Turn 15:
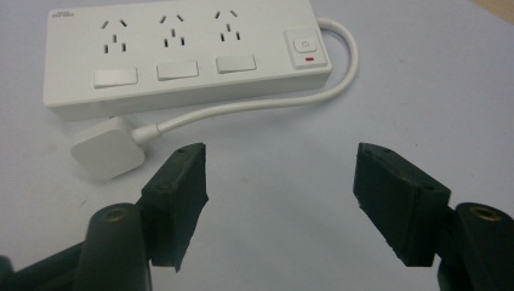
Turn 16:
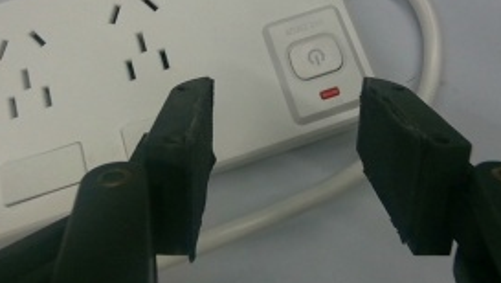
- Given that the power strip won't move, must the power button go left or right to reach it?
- Left.
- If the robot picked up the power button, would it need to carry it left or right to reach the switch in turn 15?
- Left.
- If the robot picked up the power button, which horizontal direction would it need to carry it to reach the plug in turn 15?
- Left.
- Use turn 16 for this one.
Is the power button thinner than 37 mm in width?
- Yep.
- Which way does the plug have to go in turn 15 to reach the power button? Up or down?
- Up.
